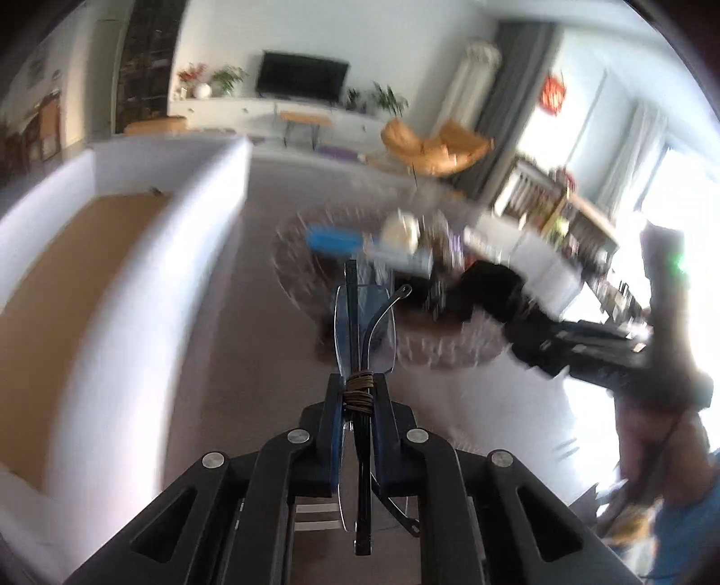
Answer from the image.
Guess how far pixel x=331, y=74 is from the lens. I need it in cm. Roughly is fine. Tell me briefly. The camera is separated from pixel x=331, y=74 by 204 cm.
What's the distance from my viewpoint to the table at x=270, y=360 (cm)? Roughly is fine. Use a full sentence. The camera's distance to the table at x=270, y=360 comes out to 23 cm.
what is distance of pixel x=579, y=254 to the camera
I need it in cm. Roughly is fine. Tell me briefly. The distance between the lens and pixel x=579, y=254 is 85 cm.
